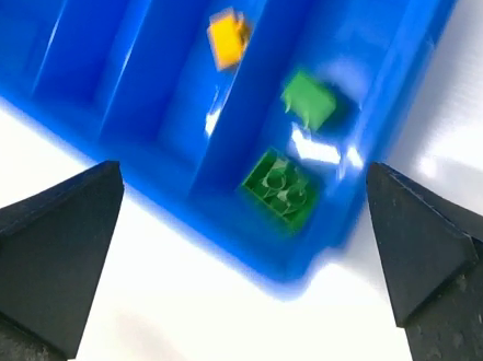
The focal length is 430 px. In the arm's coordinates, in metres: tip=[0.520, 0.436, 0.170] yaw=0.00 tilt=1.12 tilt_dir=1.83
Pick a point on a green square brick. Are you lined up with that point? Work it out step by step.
Green square brick: pixel (313, 104)
Going straight down, the gripper lands at: (353, 184)
Offset right in the picture ≈ -0.011 m
Offset up in the picture ≈ 0.044 m
Picture right, in the arm's axes = (cos(yaw), sin(yaw)) = (cos(0.00), sin(0.00)) = (1.000, 0.000)
Picture up, in the arm's axes = (-sin(yaw), cos(yaw)) = (0.000, 1.000)
Move = offset right × picture right + offset up × picture up = -0.011 × (1.000, 0.000) + 0.044 × (0.000, 1.000) = (-0.011, 0.044) m
Target = tip + move = (0.520, 0.436) + (-0.011, 0.044) = (0.509, 0.480) m
Length of the move = √((-0.011)² + 0.044²) = 0.045 m
Lined up (within 0.02 m)? 0.045 ≥ 0.02, so no
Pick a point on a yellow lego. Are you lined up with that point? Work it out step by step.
Yellow lego: pixel (229, 31)
Going straight down, the gripper lands at: (353, 184)
Offset right in the picture ≈ -0.066 m
Offset up in the picture ≈ 0.097 m
Picture right, in the arm's axes = (cos(yaw), sin(yaw)) = (cos(0.00), sin(0.00)) = (1.000, 0.000)
Picture up, in the arm's axes = (-sin(yaw), cos(yaw)) = (0.000, 1.000)
Move = offset right × picture right + offset up × picture up = -0.066 × (1.000, 0.000) + 0.097 × (0.000, 1.000) = (-0.066, 0.097) m
Target = tip + move = (0.520, 0.436) + (-0.066, 0.097) = (0.454, 0.533) m
Length of the move = √((-0.066)² + 0.097²) = 0.117 m
Lined up (within 0.02 m)? 0.117 ≥ 0.02, so no
